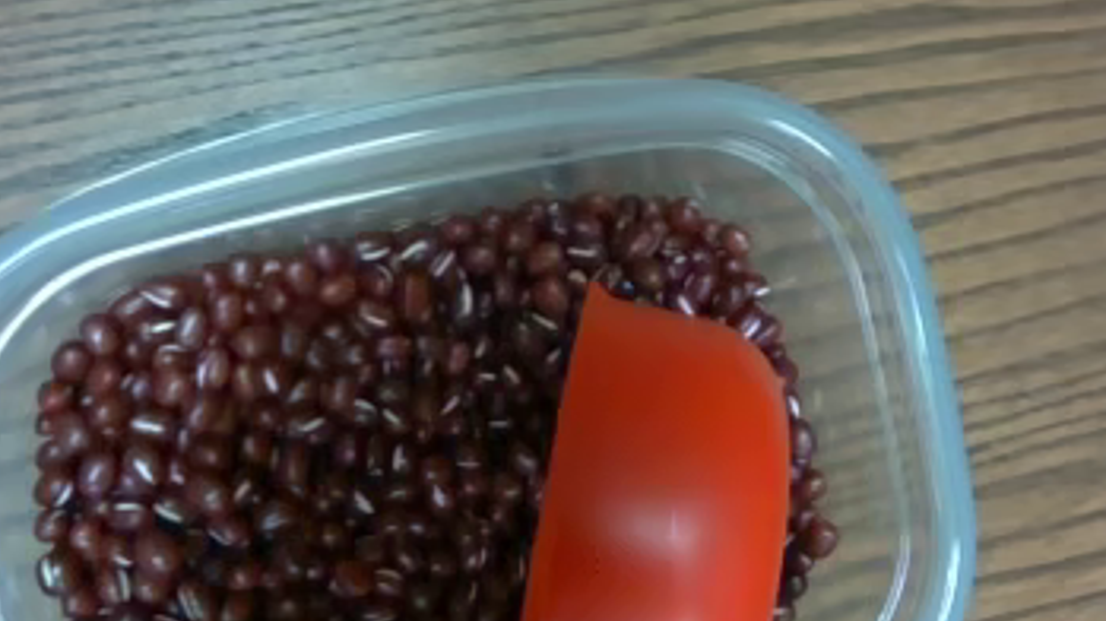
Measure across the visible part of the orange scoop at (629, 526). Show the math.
Real size ≈ 3.1 cm
Endpoints: (543, 510), (780, 554)
Size in the image = √((780 − 543)² + (554 − 510)²) = 241 px
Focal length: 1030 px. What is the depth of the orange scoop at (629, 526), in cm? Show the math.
Distance = focal length × real size ÷ size in the image = 1030 × 3.1 ÷ 241 = 13.2 cm
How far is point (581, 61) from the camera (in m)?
0.23
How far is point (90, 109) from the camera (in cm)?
20.9
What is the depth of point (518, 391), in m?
0.19
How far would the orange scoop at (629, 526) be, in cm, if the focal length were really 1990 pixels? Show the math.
Distance = focal length × real size ÷ size in the image = 1990 × 3.1 ÷ 241 = 25.6 cm
